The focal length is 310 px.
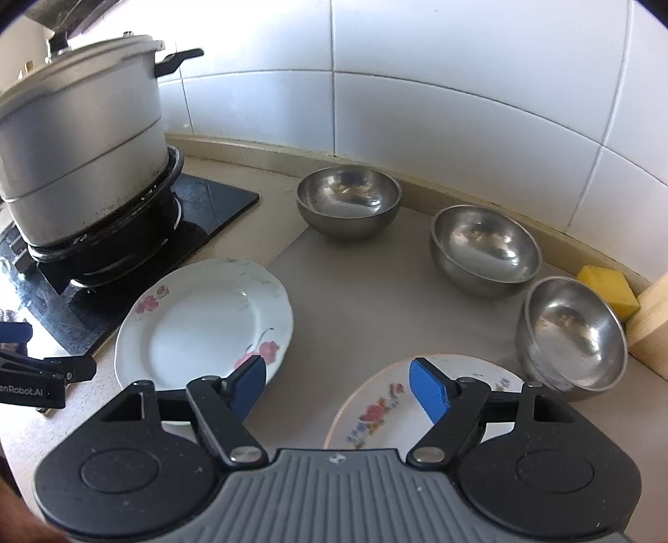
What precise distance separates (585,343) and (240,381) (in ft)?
0.896

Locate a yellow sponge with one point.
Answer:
(610, 290)

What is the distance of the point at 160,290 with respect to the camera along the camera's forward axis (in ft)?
0.930

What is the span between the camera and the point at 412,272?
311mm

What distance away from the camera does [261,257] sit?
1.084ft

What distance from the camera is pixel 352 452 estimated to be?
58 mm

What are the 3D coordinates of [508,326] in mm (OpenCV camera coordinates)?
(164, 34, 265)

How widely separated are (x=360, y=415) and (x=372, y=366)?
52 mm

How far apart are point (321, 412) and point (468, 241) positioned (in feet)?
0.712

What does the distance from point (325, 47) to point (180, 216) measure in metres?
0.291

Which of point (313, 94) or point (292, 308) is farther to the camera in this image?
point (313, 94)

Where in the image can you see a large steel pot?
[79, 150]

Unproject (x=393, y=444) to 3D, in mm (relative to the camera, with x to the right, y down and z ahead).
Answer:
(39, 106, 194)

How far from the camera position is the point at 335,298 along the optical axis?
290 millimetres

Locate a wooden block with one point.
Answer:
(654, 326)

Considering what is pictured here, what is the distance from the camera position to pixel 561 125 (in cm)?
22.4

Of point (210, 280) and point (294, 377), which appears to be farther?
point (210, 280)

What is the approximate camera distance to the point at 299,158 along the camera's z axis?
16.53 inches

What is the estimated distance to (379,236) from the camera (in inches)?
13.70

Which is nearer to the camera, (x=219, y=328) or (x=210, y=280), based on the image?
(x=219, y=328)
